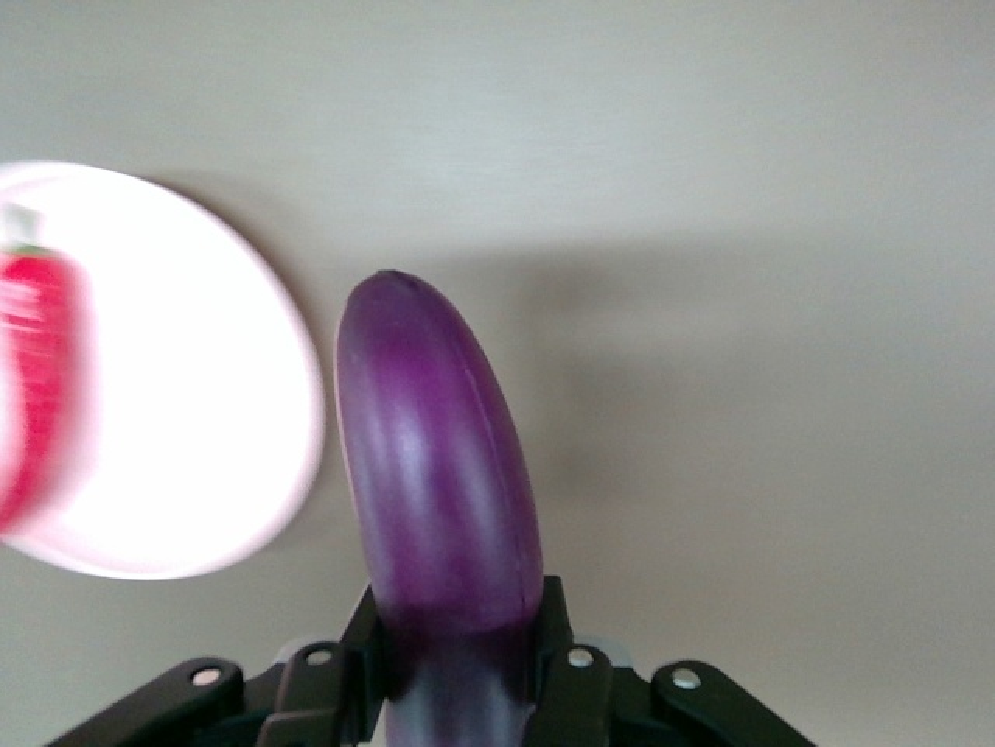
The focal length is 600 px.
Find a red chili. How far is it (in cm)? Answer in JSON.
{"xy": [36, 276], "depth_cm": 27.2}
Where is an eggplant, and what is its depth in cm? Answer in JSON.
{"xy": [443, 505], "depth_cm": 11.1}
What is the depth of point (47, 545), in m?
0.304
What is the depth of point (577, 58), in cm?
24.9
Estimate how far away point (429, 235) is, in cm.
27.2
